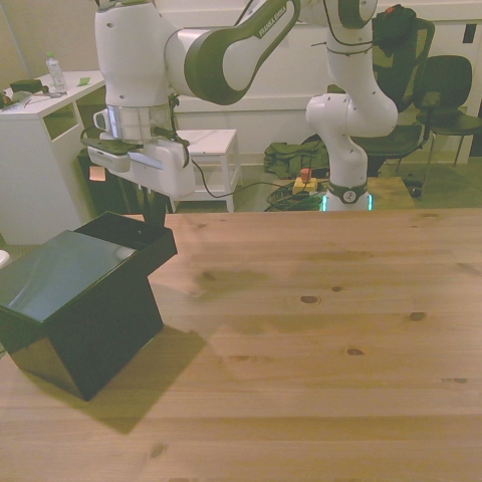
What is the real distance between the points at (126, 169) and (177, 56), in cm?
19.4
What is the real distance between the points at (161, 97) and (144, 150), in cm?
7.9
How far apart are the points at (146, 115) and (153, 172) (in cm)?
8.0
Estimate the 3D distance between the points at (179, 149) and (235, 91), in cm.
11.3
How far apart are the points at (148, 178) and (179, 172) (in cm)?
7.3
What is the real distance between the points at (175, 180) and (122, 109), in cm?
11.8
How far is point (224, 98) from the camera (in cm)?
55.4
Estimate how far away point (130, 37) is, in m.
0.501
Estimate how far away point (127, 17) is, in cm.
49.3
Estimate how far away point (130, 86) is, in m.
0.528
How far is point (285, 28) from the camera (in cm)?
61.7
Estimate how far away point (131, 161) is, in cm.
60.9
